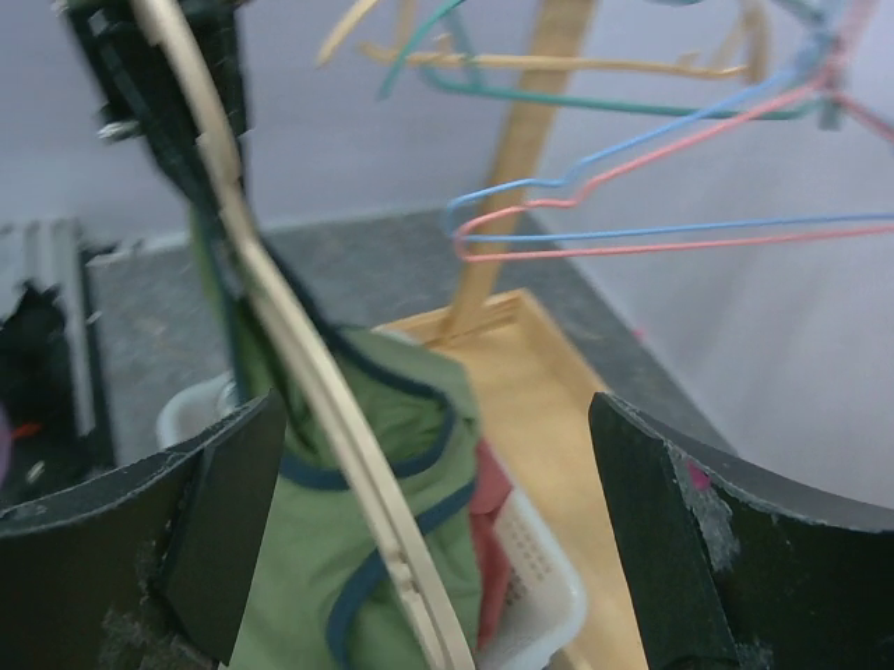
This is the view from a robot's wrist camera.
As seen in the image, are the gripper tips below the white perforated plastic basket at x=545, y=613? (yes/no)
no
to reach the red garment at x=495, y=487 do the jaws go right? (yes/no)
yes
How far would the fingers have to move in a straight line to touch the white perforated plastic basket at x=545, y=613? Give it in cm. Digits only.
39.7
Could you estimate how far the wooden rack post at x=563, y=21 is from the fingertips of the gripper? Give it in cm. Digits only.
42.0
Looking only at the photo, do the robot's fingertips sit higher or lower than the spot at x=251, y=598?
higher
